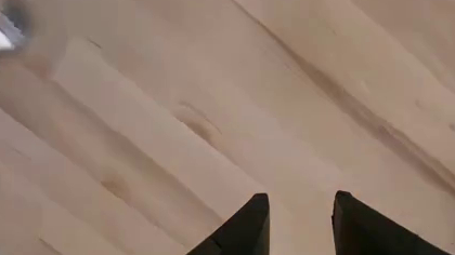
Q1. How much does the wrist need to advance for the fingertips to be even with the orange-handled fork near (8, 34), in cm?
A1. 17.0 centimeters

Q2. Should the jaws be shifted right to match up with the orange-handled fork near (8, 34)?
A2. Nope

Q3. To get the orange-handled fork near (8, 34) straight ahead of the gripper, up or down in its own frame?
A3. Up

